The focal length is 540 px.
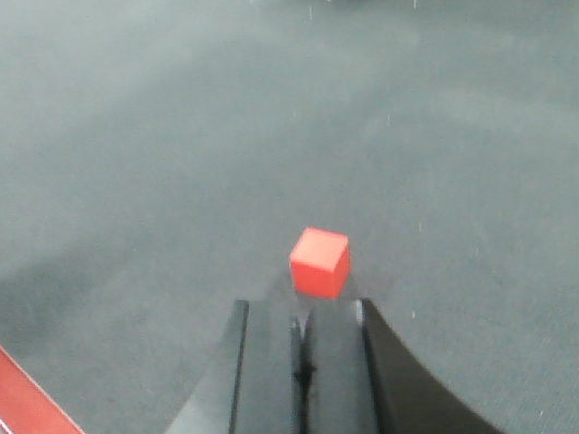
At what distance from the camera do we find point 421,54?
69.6 centimetres

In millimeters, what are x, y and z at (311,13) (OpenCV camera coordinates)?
(35, -316, 827)

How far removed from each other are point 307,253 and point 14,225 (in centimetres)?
29.7

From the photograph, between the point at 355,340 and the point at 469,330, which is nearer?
the point at 355,340

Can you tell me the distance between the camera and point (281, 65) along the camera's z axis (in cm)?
71.3

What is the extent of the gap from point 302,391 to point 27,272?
1.432ft

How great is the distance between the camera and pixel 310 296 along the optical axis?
0.42 metres

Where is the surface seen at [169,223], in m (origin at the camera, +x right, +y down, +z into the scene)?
(-0.109, 0.005, 0.495)

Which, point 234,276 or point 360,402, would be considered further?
point 234,276

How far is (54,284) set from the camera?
454 mm

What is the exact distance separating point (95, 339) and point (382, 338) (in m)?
0.35

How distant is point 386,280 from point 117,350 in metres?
0.20

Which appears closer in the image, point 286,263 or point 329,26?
point 286,263

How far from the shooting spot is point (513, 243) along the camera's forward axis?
17.17 inches

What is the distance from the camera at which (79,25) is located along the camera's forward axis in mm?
878

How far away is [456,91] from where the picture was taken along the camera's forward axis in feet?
2.03

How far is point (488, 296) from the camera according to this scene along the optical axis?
40.0cm

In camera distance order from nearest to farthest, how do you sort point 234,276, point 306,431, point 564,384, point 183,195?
1. point 306,431
2. point 564,384
3. point 234,276
4. point 183,195

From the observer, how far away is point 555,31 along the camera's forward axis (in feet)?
2.31

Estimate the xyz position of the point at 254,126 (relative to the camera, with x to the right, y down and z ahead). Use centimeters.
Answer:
(-3.9, -10.2, 60.4)

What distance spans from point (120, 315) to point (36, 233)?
146mm

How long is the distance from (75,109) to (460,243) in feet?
1.61

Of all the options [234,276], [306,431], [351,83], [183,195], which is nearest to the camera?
[306,431]
